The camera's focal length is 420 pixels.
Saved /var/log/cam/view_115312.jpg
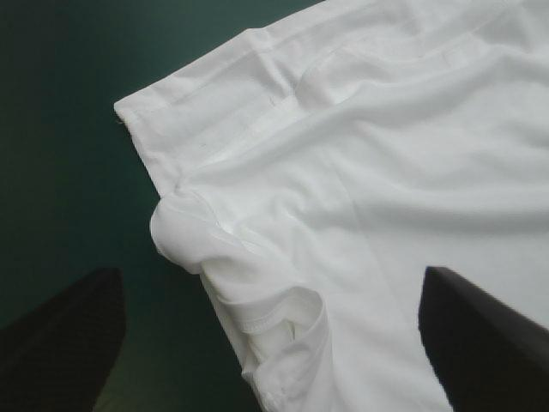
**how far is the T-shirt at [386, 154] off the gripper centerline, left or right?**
right 9.1 cm

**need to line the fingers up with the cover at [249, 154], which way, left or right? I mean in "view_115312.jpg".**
left

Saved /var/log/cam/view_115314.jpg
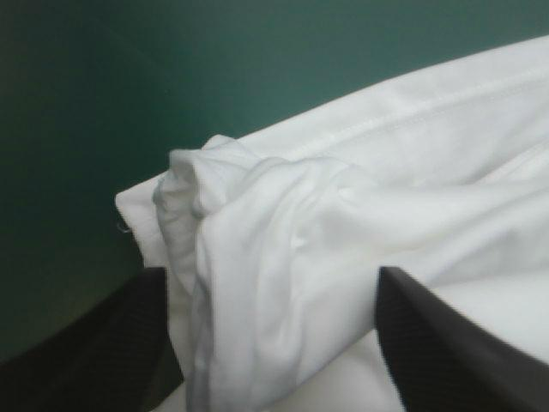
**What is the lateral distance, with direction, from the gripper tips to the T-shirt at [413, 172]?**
right 6.3 cm

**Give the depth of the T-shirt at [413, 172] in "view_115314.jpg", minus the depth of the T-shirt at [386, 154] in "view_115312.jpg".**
-14.4 cm

